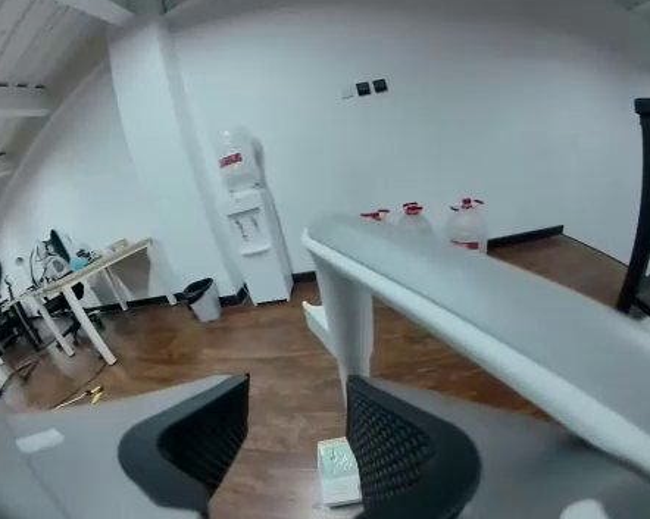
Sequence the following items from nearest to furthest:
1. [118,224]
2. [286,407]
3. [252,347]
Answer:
[286,407]
[252,347]
[118,224]

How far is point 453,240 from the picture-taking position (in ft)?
5.005

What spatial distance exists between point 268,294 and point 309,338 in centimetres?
58.7

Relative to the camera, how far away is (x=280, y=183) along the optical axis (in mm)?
1627

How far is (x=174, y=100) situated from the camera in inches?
47.60

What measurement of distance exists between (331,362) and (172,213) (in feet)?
5.164

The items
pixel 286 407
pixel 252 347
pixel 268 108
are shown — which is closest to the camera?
pixel 286 407

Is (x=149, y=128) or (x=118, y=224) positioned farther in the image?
(x=118, y=224)

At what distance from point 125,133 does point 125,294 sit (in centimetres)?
194.3

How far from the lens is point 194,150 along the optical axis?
4.728 feet

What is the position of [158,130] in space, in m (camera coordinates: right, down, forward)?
(-1.208, -0.993, 1.244)

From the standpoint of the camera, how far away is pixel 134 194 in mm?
1627

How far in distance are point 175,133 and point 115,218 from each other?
51.33 inches

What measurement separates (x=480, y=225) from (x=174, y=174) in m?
2.228

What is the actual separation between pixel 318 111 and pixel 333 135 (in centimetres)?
21.1

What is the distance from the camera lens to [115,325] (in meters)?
1.742

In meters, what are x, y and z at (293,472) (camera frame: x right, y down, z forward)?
(-0.080, 0.714, 0.562)

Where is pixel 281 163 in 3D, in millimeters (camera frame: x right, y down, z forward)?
(-312, -723, 1576)

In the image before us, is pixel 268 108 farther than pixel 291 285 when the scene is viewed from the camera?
No

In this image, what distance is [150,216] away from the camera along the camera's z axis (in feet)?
5.631

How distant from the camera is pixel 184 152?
1.323 meters

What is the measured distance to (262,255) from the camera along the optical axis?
5.080 ft

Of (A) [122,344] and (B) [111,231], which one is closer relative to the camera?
(A) [122,344]
